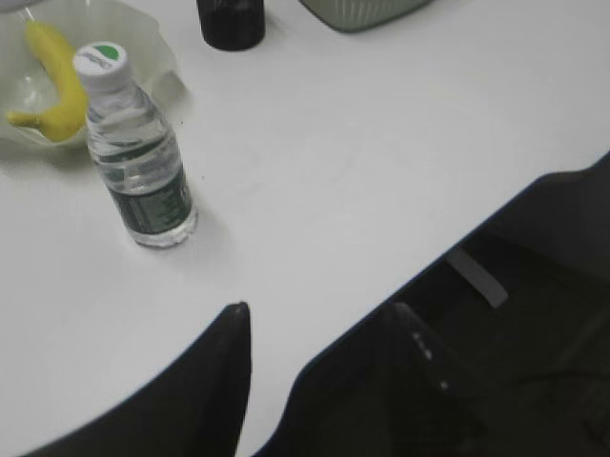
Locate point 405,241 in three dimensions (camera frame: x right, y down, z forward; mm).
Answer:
(87, 27, 409)

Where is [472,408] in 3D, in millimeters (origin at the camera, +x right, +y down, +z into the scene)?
(26, 31, 73)

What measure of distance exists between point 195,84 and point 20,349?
0.305 meters

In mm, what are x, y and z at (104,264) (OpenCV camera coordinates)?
(-163, 44, 383)

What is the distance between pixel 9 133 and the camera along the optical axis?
40.4 cm

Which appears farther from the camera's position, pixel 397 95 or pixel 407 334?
pixel 397 95

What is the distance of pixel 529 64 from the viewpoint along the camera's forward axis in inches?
22.00

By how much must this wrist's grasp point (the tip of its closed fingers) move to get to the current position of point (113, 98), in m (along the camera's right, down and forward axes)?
(-0.118, -0.103, 0.165)

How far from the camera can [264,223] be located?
41.3 cm

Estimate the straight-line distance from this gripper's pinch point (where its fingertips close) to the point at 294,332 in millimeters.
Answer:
245

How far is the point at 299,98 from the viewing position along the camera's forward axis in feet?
1.663

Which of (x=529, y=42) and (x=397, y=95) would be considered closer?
(x=397, y=95)

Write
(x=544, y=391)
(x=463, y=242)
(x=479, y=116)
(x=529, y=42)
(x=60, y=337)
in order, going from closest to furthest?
(x=60, y=337), (x=463, y=242), (x=479, y=116), (x=529, y=42), (x=544, y=391)

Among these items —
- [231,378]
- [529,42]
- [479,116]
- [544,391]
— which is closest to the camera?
[231,378]

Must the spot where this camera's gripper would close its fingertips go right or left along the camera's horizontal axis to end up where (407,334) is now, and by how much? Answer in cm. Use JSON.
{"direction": "right", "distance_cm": 1.9}

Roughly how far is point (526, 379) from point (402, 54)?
92.0 centimetres

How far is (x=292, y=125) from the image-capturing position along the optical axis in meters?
0.483

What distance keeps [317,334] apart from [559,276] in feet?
3.804

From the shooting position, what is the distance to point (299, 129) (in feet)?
1.579

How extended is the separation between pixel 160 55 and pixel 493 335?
41.59 inches

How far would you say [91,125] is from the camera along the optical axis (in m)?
0.295

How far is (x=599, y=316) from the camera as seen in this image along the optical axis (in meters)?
1.235

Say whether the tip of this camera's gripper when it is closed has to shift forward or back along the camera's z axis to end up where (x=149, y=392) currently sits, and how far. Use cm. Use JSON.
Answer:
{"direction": "back", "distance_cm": 4.2}

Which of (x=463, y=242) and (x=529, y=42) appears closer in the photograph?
(x=463, y=242)

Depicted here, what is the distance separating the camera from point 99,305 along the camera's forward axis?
36.3cm

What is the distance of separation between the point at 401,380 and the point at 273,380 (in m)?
0.257

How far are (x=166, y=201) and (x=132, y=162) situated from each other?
49mm
